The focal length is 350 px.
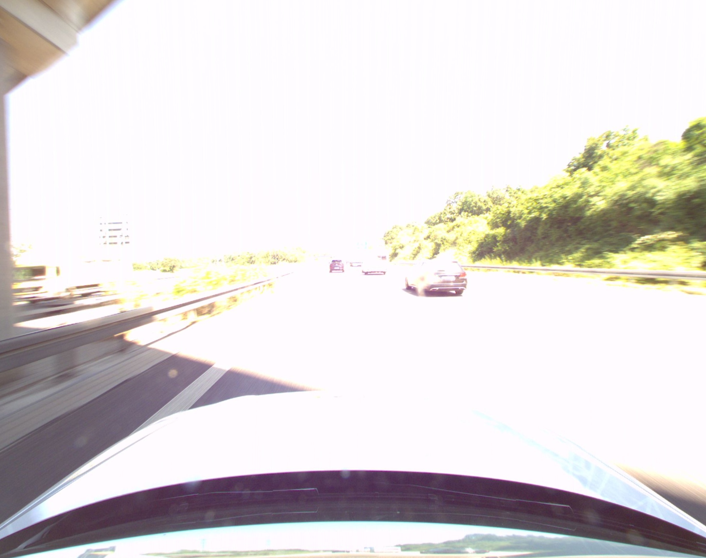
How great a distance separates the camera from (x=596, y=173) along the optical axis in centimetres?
2932

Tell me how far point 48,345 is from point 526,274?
1105 inches

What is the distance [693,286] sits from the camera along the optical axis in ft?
49.3

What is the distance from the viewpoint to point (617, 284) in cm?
1695

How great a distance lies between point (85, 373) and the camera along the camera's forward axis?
477 cm

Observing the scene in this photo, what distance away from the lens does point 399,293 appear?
50.8 ft

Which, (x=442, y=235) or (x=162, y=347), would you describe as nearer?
(x=162, y=347)

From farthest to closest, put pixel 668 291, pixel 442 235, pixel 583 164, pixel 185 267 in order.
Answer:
pixel 442 235 → pixel 583 164 → pixel 668 291 → pixel 185 267

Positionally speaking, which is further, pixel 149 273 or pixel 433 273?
pixel 433 273

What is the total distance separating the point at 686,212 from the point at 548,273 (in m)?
8.13

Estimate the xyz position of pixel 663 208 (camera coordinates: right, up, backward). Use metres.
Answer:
(17.29, 4.00, -20.38)

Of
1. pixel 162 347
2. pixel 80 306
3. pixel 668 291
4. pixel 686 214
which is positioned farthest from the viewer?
pixel 686 214

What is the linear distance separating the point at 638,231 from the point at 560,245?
612 centimetres

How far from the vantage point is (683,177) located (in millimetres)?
20774

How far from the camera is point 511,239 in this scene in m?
37.9

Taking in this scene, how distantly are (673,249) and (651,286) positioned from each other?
4.88 m

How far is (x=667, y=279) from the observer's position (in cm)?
1667

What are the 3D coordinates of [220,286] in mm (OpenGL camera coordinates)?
(-3850, -199, -9951)

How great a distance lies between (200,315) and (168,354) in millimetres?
3937

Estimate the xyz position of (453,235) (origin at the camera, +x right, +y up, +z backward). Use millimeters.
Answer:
(16884, 7517, -60991)

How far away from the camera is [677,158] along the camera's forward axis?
23.6 metres

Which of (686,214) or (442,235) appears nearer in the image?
(686,214)

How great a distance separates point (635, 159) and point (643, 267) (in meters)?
12.3
